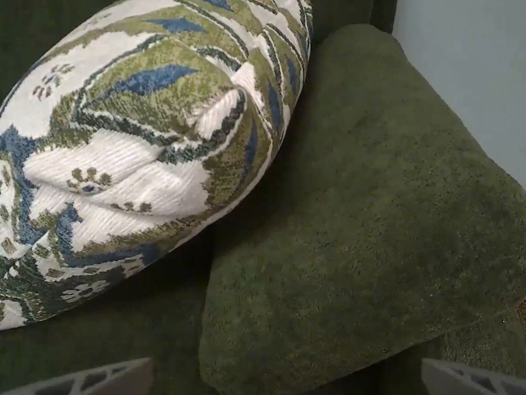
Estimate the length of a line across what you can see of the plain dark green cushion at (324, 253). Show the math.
Real size ≈ 28.6 cm
Edges: (199, 362), (468, 131)
Size in pixels = √((468 - 199)² + (362 - 131)²) = 355 px
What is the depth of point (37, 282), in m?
0.333
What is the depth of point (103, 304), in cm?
45.7
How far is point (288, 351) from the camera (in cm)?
30.0
